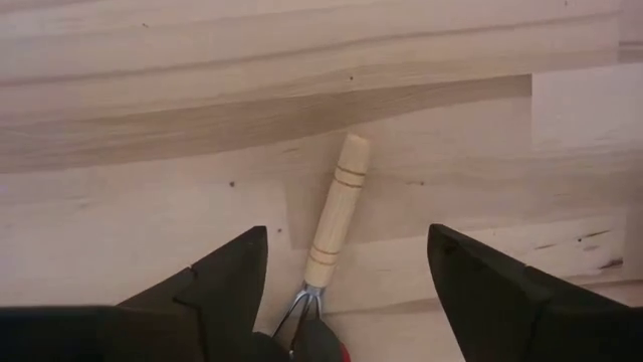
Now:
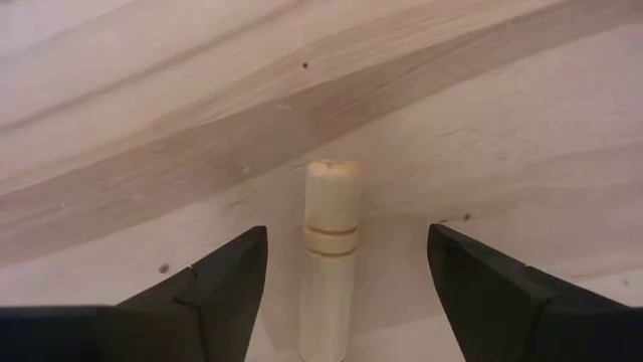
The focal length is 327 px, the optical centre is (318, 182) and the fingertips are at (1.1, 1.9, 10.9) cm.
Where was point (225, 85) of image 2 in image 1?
[302, 78]
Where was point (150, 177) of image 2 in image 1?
[238, 123]
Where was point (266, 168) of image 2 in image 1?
[315, 132]
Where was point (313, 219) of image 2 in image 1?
[343, 163]
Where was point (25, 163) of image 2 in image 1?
[155, 96]
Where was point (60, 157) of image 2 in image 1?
[181, 97]
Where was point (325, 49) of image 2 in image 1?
[365, 72]
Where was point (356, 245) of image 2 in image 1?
[363, 185]
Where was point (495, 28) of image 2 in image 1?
[453, 83]
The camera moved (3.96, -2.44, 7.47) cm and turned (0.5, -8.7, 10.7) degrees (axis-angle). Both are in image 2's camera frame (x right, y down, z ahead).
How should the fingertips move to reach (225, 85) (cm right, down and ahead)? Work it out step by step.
In image 1: (302, 78)
Lens distortion: small
Corrected for the turn = (302, 78) rotated by (-0.5, 8.7, -10.7) degrees = (333, 81)
Disparity in x = 333 − 225 = 108 px
Pixels from centre = 333 − 318 = 15 px
Depth = (focal length × move right − pixels from centre × move ahead) / disparity = (327 × 3.96 − 15 × 7.47) / 108 = (1294.92 − 112.05) / 108 = 1182.87 / 108 = 11.0 cm
Right of the camera = (x − centre x) × depth / focal length = (225 − 318) × 11.0 / 327 = -3.1 cm
Down from the camera = (y − centre y) × depth / focal length = (85 − 182) × 11.0 / 327 = -3.3 cm
Offset = (right, down, depth) − fingertips = (-3.1, -3.3, 11.0) − (1.1, 1.9, 10.9) = (-4.2, -5.2, 0.1) cm
Would the fingertips close on that exact spot? no
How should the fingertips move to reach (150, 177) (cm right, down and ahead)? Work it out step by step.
In image 1: (238, 123)
Lens distortion: small
Corrected for the turn = (238, 123) rotated by (-0.5, 8.7, -10.7) degrees = (280, 138)
Disparity in x = 280 − 150 = 130 px
Pixels from centre = 280 − 318 = -38 px
Depth = (focal length × move right − pixels from centre × move ahead) / disparity = (327 × 3.96 − (-38) × 7.47) / 130 = (1294.92 − (-283.86)) / 130 = 1578.78 / 130 = 12.1 cm
Right of the camera = (x − centre x) × depth / focal length = (150 − 318) × 12.1 / 327 = -6.2 cm
Down from the camera = (y − centre y) × depth / focal length = (177 − 182) × 12.1 / 327 = -0.2 cm
Offset = (right, down, depth) − fingertips = (-6.2, -0.2, 12.1) − (1.1, 1.9, 10.9) = (-7.3, -2.1, 1.2) cm
Would the fingertips close on that exact spot? no
